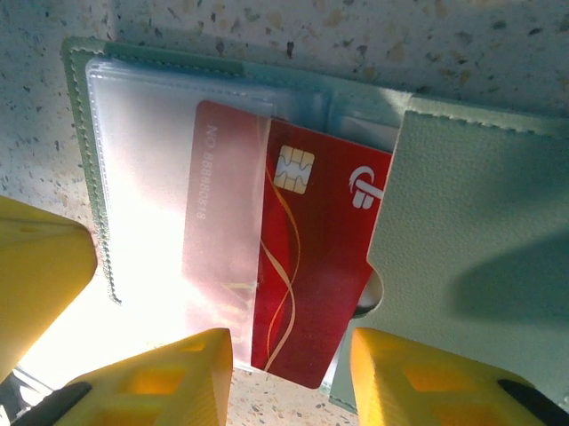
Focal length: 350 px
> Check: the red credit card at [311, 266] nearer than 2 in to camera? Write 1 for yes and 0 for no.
0
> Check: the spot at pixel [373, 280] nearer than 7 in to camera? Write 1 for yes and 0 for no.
1
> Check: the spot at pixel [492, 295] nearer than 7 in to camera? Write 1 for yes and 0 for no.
1
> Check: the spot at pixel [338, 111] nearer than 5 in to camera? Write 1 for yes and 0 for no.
1
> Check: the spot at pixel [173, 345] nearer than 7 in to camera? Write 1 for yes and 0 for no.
1
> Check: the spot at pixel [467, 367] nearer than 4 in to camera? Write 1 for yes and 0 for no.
1
